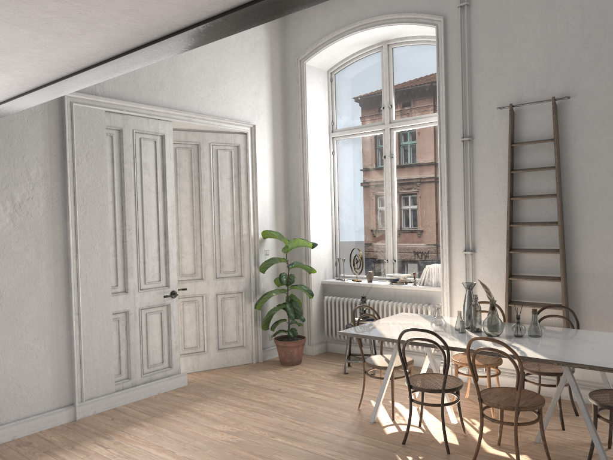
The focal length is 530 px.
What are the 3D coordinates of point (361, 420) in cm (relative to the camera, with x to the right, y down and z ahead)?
(47, 159, 454)

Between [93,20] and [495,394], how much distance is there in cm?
340

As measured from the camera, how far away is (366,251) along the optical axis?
688 centimetres

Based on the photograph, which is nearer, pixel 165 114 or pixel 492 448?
pixel 492 448

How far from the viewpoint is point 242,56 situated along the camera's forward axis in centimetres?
641

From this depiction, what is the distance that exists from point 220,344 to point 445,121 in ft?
11.8

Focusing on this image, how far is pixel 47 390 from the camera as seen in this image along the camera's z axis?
15.0 ft

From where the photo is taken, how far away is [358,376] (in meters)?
5.85

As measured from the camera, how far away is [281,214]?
22.7 feet

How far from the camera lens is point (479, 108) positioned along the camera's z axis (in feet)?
17.6

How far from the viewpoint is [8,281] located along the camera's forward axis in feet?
14.2

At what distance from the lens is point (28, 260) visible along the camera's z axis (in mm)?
4463

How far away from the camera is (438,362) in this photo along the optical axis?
19.7 ft

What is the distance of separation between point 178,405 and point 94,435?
87 centimetres

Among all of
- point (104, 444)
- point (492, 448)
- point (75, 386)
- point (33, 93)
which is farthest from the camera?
point (75, 386)

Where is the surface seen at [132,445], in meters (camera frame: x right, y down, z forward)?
(-1.36, 1.65, 4.15)

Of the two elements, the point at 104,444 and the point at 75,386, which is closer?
the point at 104,444

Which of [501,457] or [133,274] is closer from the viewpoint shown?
[501,457]

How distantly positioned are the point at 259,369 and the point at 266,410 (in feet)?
4.59

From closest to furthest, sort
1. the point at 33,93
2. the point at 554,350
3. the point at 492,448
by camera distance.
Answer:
the point at 33,93 < the point at 554,350 < the point at 492,448

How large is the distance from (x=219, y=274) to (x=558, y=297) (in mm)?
3655

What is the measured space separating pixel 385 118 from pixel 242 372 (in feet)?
11.5

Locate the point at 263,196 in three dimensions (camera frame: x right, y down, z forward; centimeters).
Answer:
(-54, -48, 666)
